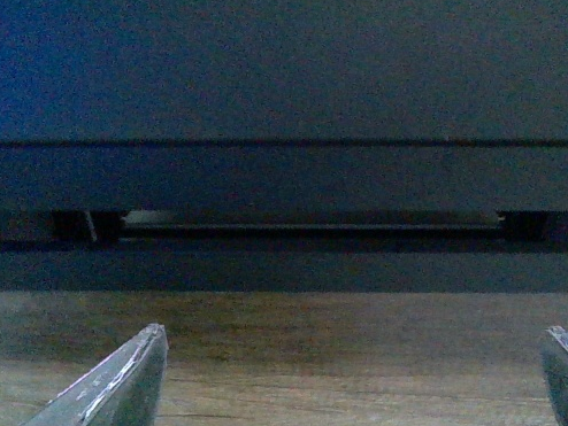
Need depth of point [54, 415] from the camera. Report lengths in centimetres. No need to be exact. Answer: About 7 centimetres
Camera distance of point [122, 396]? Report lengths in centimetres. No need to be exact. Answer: About 8 centimetres
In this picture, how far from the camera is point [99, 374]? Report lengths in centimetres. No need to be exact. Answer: About 8 centimetres
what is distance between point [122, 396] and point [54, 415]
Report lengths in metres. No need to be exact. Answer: About 0.01 metres
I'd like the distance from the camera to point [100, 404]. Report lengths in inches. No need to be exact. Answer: About 3 inches
